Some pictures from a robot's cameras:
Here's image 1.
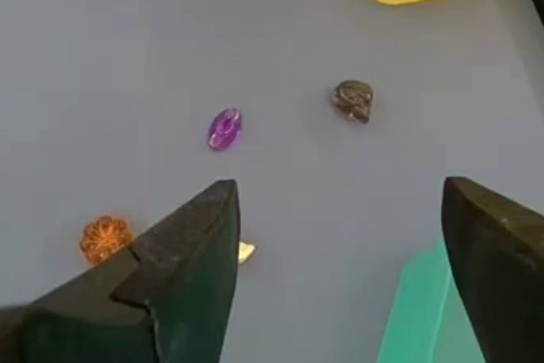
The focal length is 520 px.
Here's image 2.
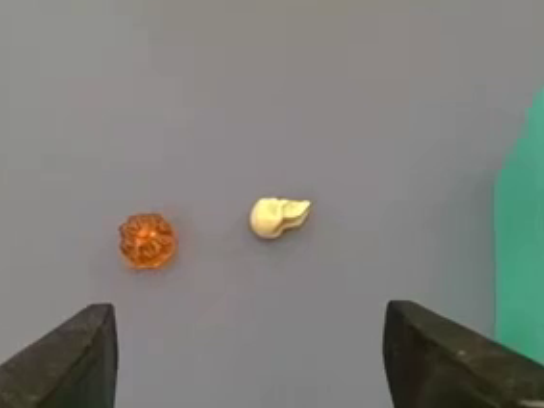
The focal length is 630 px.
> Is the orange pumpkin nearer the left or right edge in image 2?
Left.
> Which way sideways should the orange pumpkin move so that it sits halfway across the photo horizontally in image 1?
Right.
